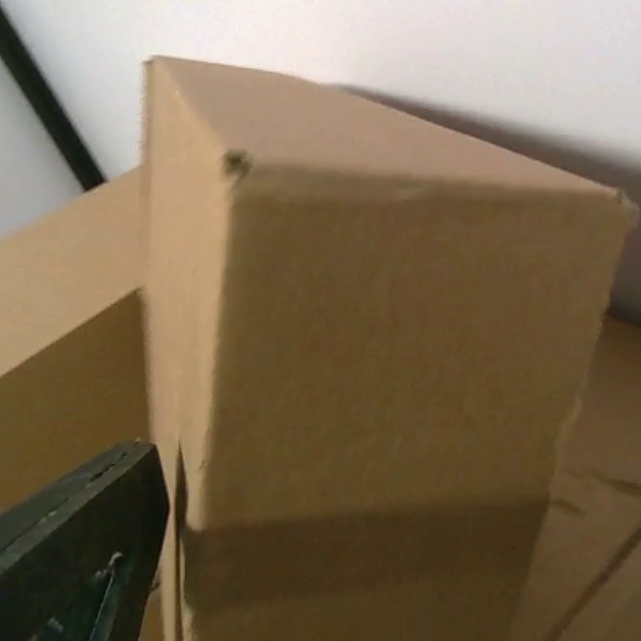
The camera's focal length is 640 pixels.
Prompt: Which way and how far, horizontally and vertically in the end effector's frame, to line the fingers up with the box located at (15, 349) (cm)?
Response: Left by 14.9 cm, then down by 6.3 cm.

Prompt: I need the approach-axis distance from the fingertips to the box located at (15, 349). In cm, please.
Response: ~12.7 cm.

